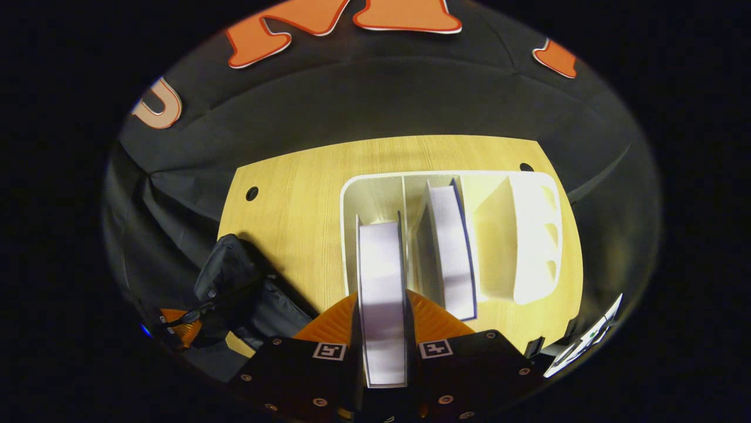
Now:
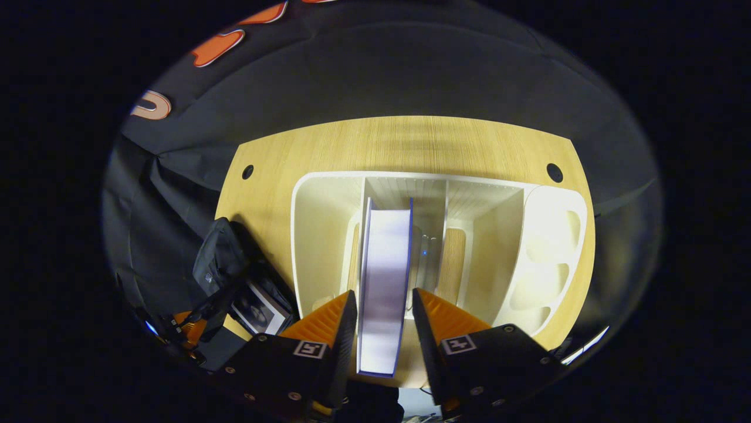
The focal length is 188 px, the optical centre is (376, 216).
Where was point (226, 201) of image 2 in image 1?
[229, 223]
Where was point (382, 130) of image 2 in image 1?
[382, 150]
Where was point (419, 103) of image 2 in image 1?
[414, 124]
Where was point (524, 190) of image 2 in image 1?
[509, 177]
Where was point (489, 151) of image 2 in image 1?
[472, 160]
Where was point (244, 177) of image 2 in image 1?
[248, 199]
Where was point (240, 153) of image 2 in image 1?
[240, 175]
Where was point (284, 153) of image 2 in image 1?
[291, 173]
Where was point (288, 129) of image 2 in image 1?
[292, 152]
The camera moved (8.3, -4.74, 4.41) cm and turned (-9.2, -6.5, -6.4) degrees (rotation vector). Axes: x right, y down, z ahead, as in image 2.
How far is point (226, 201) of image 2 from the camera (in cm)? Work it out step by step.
Same point in image 1: (229, 223)
Lens distortion: too large to triangulate
Estimated depth ≈ 49.3 cm
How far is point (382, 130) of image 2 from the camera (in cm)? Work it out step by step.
Same point in image 1: (382, 150)
Lens distortion: too large to triangulate
Estimated depth ≈ 39.9 cm
